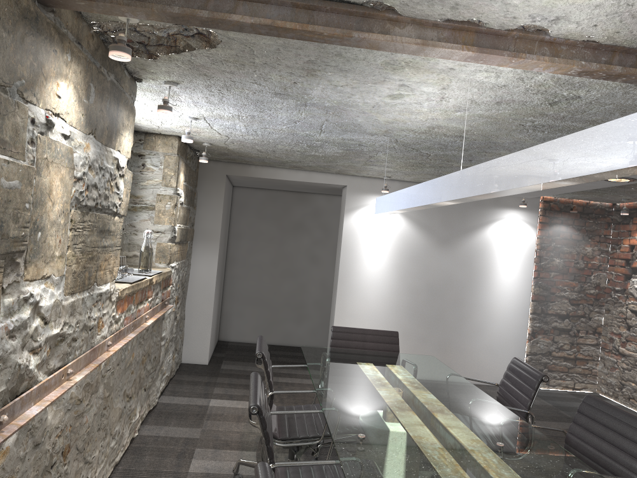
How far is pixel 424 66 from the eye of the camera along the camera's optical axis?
226cm

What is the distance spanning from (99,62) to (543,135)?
242 centimetres

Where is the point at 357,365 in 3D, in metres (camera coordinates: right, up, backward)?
(0.23, -0.74, -3.30)

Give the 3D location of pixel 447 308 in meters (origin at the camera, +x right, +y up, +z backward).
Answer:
(1.41, -0.76, -6.20)

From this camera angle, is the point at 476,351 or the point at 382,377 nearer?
the point at 382,377

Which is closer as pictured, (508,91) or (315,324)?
(508,91)

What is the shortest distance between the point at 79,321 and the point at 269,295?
16.6 ft

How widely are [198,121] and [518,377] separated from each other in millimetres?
2618

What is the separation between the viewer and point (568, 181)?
145cm

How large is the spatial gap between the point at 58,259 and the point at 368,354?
216 centimetres

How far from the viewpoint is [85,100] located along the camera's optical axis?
2.16 m

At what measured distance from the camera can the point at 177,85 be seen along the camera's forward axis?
2.91 m

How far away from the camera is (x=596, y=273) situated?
16.7 feet

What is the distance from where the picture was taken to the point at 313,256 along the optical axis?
7.42 metres

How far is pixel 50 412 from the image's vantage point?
2151 millimetres

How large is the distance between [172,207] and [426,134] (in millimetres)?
2165

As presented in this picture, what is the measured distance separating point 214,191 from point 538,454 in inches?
177

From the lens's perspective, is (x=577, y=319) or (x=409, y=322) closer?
(x=577, y=319)

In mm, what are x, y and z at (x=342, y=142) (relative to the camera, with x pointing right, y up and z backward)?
(178, 709, -4166)

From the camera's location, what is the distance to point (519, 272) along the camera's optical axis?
6275mm

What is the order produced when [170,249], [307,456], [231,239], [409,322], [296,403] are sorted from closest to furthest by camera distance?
[307,456] → [170,249] → [296,403] → [409,322] → [231,239]

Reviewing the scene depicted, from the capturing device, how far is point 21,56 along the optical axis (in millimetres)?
1592

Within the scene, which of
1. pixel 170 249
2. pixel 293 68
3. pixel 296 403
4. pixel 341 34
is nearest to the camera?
pixel 341 34
